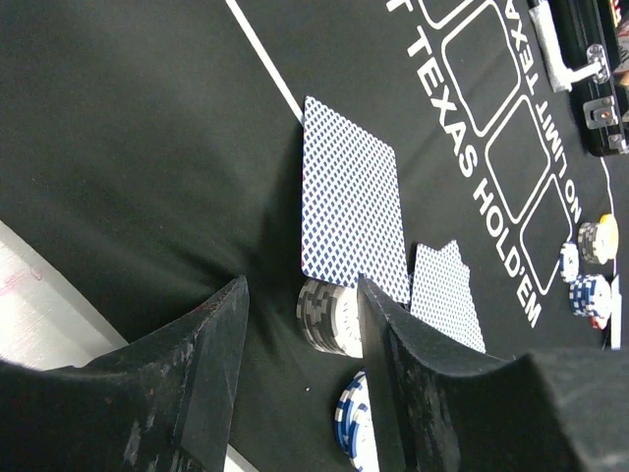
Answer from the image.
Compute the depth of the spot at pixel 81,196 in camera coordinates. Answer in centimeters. I'd estimate 12 cm.
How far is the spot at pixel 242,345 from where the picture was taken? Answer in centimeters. Approximately 14 cm.
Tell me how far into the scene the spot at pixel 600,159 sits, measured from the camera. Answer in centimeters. About 43 cm from the camera.
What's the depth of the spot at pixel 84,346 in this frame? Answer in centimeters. It's 12 cm away.
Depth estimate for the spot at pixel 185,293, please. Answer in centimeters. It's about 14 cm away.
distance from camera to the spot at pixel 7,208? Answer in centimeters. 11 cm from the camera.
